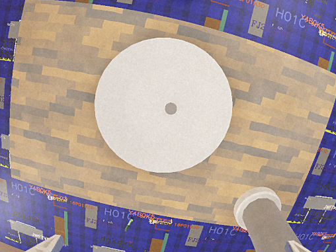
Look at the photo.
### How far off is the coin at pixel (171, 108) from the bolt at pixel (129, 224)?
Around 230 mm.

### I want to know how far the bolt at pixel (129, 224) is from the camera.
Around 429 mm.

### What's the range from the camera to the plate at pixel (147, 96)?
Around 366 mm.

### Estimate, in the real 3D scene, the distance from pixel (187, 0) to the plate at pixel (147, 96).
Around 158 mm.

### Is the distance from the camera to pixel (94, 237) greater than the distance to the coin at pixel (171, 108)?
Yes.

